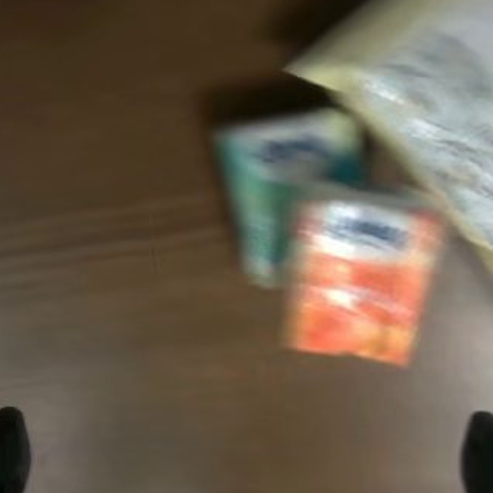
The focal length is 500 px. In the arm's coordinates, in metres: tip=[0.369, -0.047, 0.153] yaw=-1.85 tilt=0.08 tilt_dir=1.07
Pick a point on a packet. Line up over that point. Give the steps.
Packet: pixel (368, 234)
Spot straight below the gripper: (269, 209)
Offset right in the picture ≈ 0.040 m
Offset up in the picture ≈ -0.002 m
Picture right, in the arm's axes = (cos(yaw), sin(yaw)) = (cos(-1.85), sin(-1.85)) = (-0.276, -0.961)
Picture up, in the arm's axes = (-sin(yaw), cos(yaw)) = (0.961, -0.276)
Move = offset right · picture right + offset up · picture up = 0.040 · (-0.276, -0.961) + (-0.002) · (0.961, -0.276) = (-0.013, -0.038) m
Target = tip + move = (0.369, -0.047) + (-0.013, -0.038) = (0.356, -0.085) m
Length of the move = √((-0.013)² + (-0.038)²) = 0.040 m
Lined up to begin with (within 0.02 m)? 0.040 ≥ 0.02, so no
